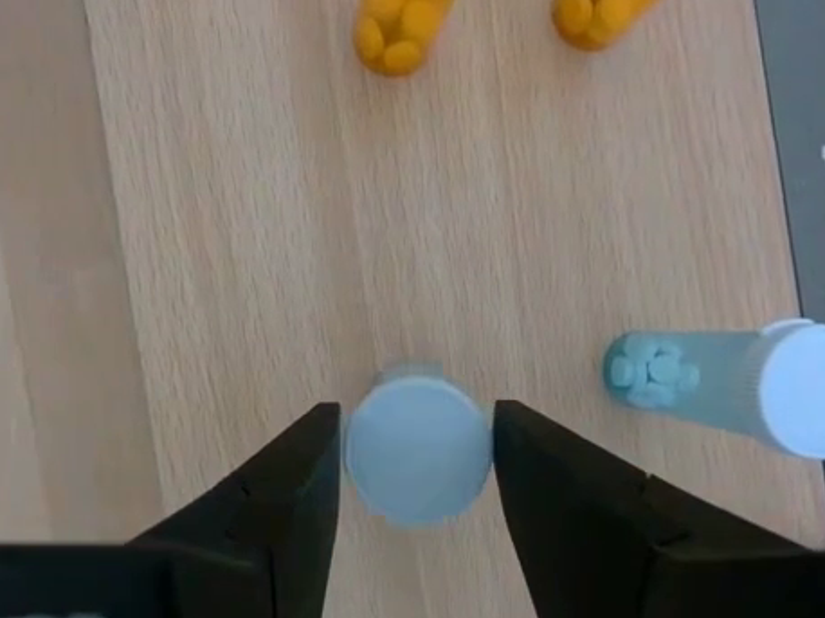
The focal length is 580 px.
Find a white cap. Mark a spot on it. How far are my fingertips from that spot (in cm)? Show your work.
Where the fingertips would meet: pixel (415, 422), depth ≈ 10.9 cm
White cap: pixel (815, 382), depth ≈ 11.4 cm
Forward = object depth − fingertip depth = 11.4 − 10.9 = 0.5 cm
Right of the fingertips ≈ 8.0 cm
Down from the fingertips ≈ -0.7 cm
Distance = √(forward² + right² + down²) = √(0.5² + 8.0² + (-0.7)²) = 8.0 cm
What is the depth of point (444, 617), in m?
0.168
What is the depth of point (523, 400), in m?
0.171
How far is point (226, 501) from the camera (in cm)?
6.7
